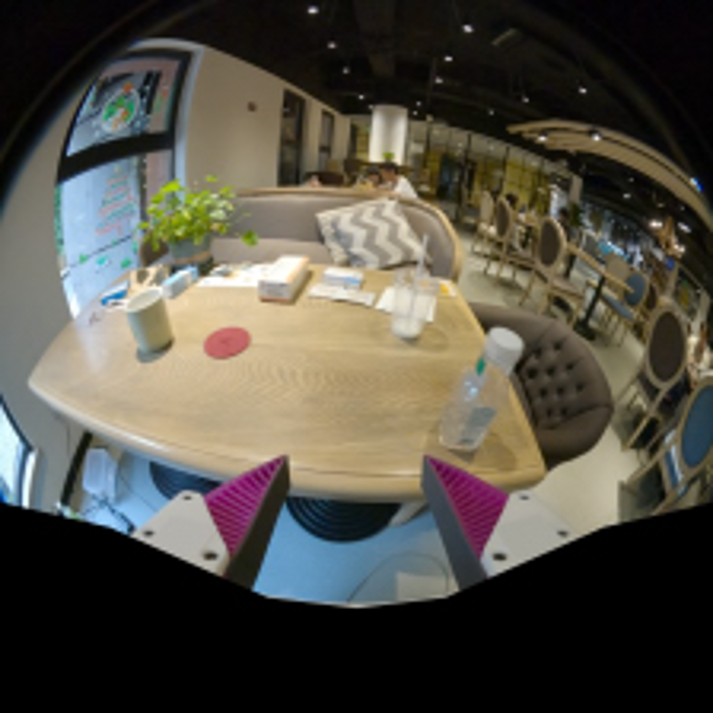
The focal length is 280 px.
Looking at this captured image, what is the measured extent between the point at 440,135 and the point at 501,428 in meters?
6.469

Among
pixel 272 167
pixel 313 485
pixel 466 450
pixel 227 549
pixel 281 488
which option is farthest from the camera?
pixel 272 167

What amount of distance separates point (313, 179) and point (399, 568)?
4076 mm

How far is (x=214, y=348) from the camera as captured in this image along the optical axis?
1.458ft

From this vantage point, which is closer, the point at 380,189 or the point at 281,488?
the point at 281,488

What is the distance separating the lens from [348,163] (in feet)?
12.467

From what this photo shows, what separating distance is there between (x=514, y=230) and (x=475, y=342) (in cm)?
270.6

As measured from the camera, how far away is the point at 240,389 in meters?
0.382

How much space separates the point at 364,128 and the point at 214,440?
6712 mm

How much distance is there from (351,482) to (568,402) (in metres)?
0.693

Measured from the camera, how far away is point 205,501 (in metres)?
0.093

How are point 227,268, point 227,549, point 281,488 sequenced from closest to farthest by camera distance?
point 227,549
point 281,488
point 227,268

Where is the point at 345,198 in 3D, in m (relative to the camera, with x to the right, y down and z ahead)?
(-0.068, -0.918, 1.450)

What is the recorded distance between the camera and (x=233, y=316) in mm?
529

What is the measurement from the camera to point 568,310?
2.591 meters

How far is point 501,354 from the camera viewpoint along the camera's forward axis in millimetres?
247

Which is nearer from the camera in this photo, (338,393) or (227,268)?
(338,393)

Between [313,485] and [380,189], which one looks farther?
[380,189]

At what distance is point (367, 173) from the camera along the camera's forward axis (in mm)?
3560

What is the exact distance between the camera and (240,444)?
0.313 metres

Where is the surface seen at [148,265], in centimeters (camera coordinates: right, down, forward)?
(-122.0, -52.4, 121.0)

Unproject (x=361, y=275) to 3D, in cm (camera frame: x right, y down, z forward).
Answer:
(1.1, -19.9, 67.2)

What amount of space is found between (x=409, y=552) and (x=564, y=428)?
67.4 centimetres
